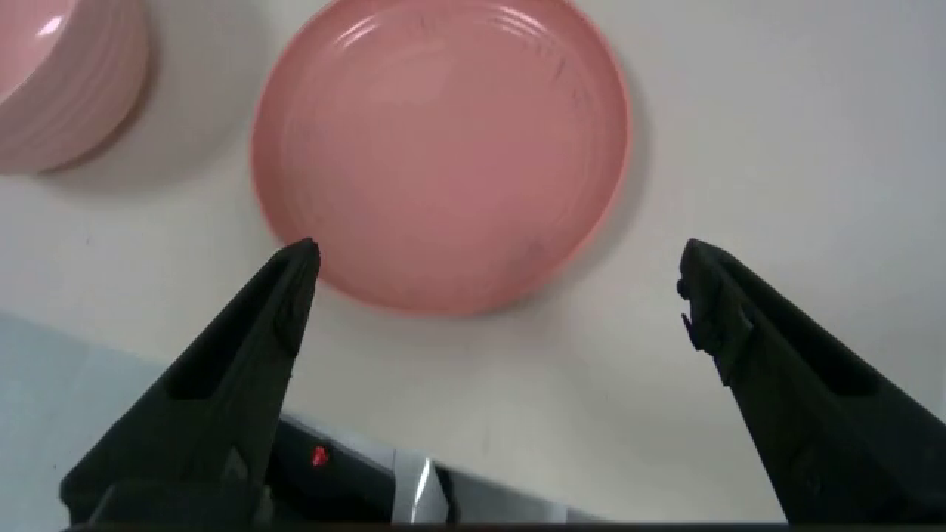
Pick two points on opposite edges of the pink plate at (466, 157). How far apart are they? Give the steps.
Actual size: about 16.6 cm
Edges: (252, 157), (627, 157)
Size in the image = 627 - 252 = 375 px
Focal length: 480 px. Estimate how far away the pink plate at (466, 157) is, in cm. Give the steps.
Depth = focal length * actual size / size in the image = 480 * 16.6 / 375 = 21.2 cm
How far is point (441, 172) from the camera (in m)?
0.23
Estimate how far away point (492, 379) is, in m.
0.20
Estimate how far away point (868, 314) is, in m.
0.19
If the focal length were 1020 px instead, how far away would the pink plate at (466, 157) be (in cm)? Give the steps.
Depth = focal length * actual size / size in the image = 1020 * 16.6 / 375 = 45.2 cm
